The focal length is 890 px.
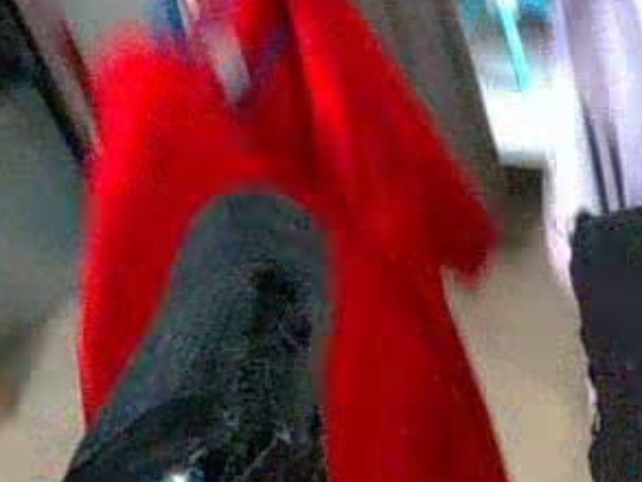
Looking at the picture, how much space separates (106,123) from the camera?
29.5cm

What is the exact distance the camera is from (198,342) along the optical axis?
0.233ft

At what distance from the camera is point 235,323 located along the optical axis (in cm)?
7.5

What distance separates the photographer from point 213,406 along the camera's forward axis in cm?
7.1

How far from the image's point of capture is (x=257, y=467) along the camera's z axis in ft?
0.227

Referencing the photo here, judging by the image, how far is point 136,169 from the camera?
0.286 meters

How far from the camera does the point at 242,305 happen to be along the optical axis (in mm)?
77
